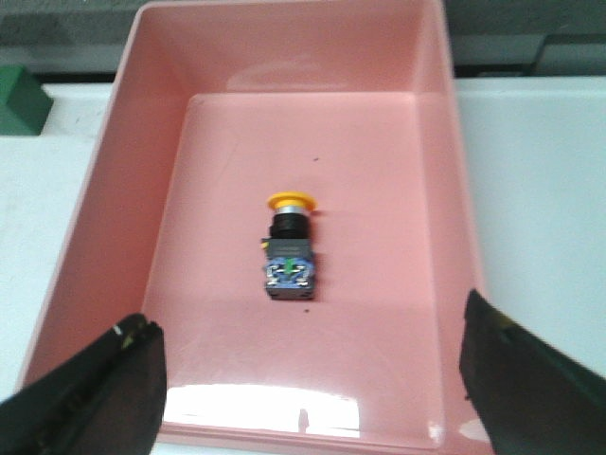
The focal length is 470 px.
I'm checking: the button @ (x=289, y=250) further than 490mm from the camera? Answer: no
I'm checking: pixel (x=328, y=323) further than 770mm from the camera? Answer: no
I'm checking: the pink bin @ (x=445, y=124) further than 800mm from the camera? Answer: no
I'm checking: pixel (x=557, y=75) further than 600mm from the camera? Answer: no
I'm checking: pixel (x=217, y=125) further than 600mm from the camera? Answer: no
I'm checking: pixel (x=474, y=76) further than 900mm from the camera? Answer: no
